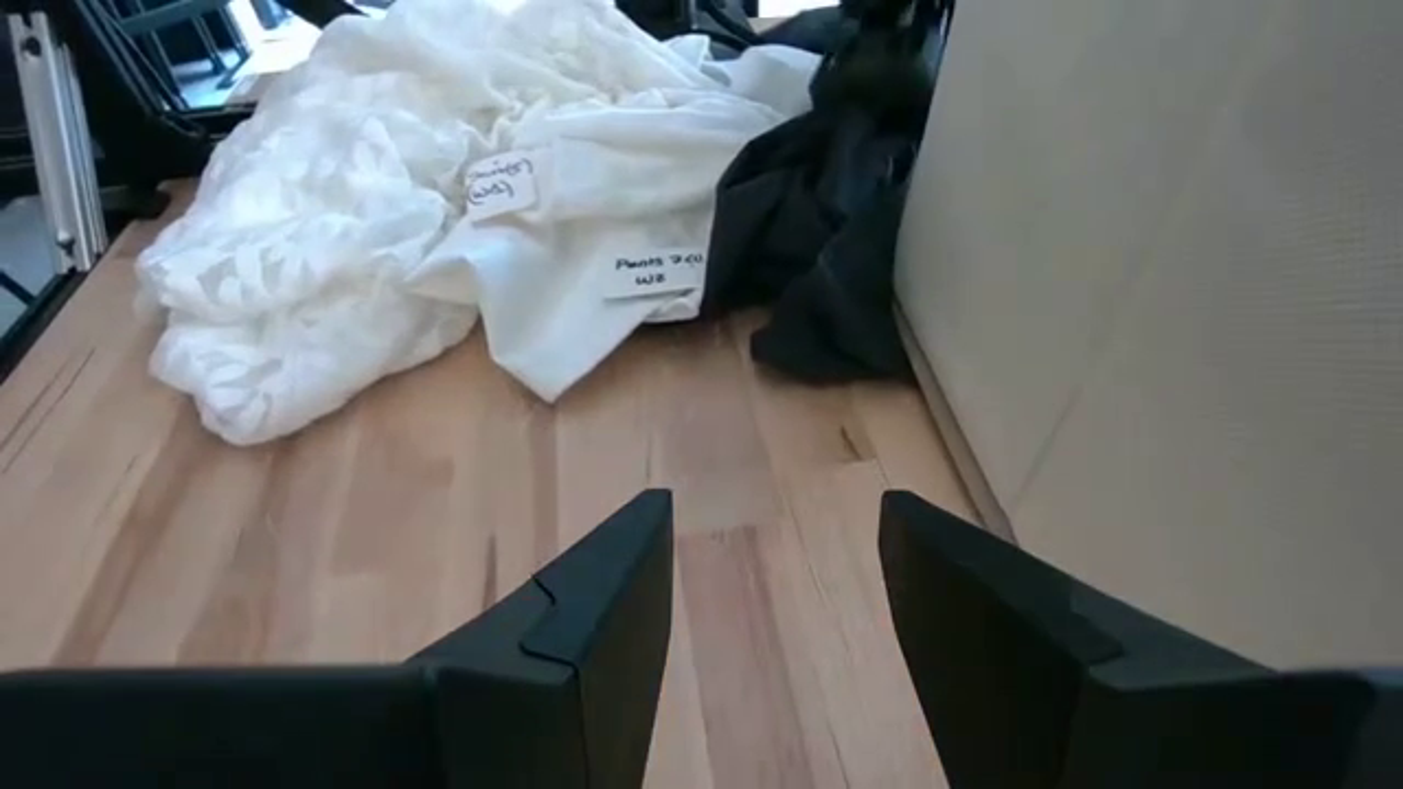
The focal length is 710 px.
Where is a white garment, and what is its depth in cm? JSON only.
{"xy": [314, 288], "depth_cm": 30.7}
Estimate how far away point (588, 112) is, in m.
0.371
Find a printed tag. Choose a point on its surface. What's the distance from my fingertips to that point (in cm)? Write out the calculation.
Where the fingertips would meet: at (779, 519), depth ≈ 10.9 cm
Printed tag: at (505, 174), depth ≈ 35.7 cm
Forward = object depth - fingertip depth = 35.7 - 10.9 = 24.8 cm
Right of the fingertips ≈ -11.4 cm
Down from the fingertips ≈ -13.1 cm
Total distance = sqrt(forward^2 + right^2 + down^2) = sqrt(24.8^2 + (-11.4)^2 + (-13.1)^2) = 30.3 cm
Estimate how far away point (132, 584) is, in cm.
25.8
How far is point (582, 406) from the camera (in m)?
0.314
